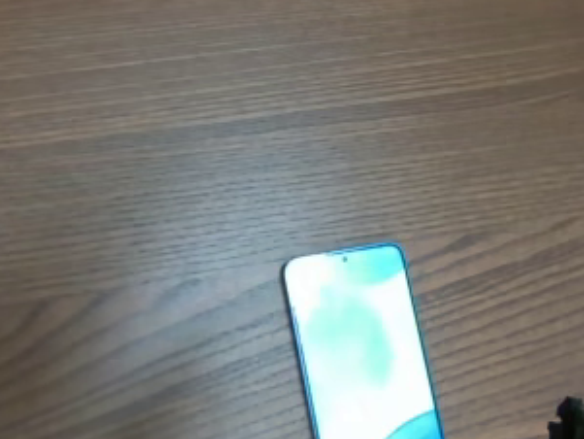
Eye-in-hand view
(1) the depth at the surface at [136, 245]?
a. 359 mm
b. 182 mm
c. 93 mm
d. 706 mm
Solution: a. 359 mm
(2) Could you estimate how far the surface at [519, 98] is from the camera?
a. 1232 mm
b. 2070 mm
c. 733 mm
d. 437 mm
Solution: d. 437 mm
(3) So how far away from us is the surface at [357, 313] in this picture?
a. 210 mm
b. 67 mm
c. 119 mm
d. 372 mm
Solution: d. 372 mm
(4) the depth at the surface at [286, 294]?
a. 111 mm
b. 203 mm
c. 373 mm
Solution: c. 373 mm
